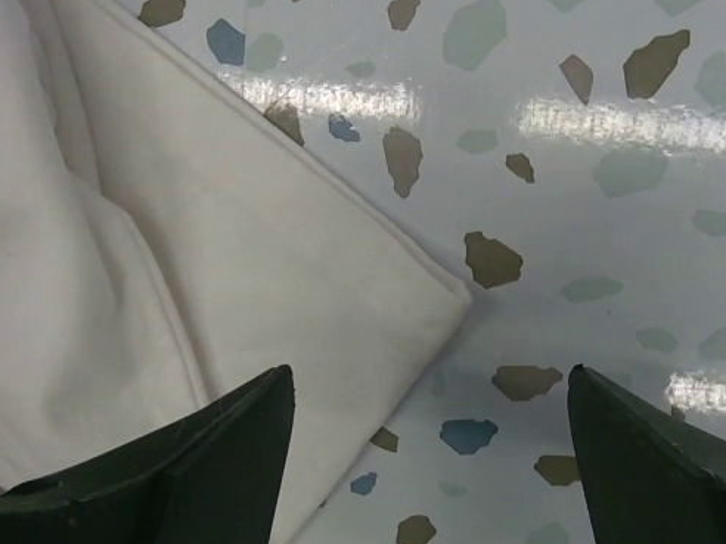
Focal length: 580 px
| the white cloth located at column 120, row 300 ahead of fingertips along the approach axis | 4cm |
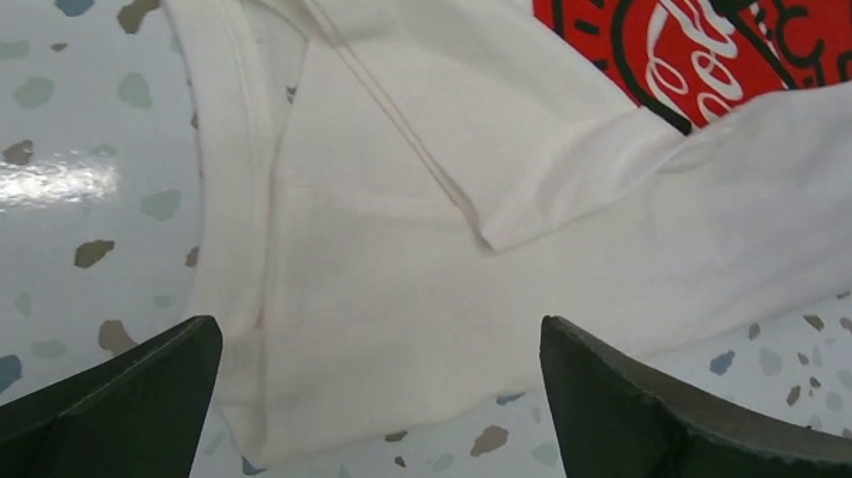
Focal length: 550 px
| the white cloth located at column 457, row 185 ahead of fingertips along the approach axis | 11cm |
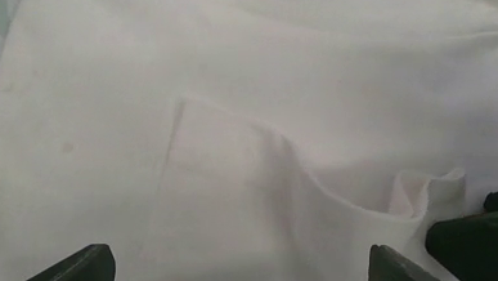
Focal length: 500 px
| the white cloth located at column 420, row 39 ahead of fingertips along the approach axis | 12cm |
